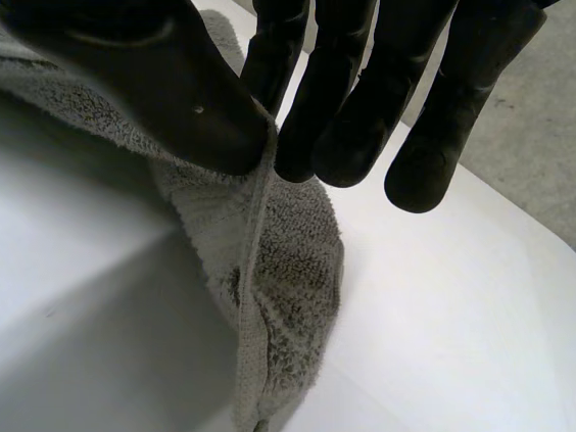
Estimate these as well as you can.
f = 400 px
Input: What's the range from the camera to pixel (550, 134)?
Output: Looks like 22.9 inches.
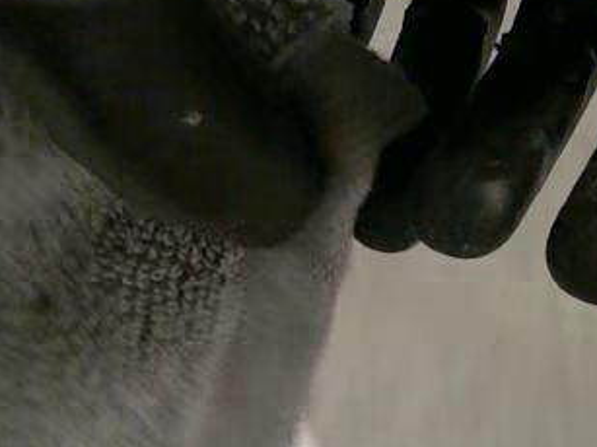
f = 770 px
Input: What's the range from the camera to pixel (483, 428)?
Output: Looks like 23.3 inches.
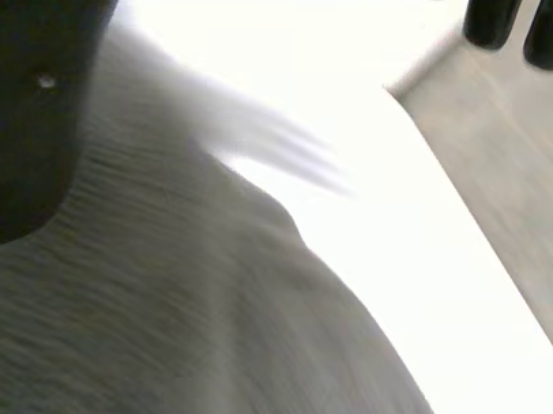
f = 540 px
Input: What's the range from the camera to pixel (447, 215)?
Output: Looks like 24.3 inches.
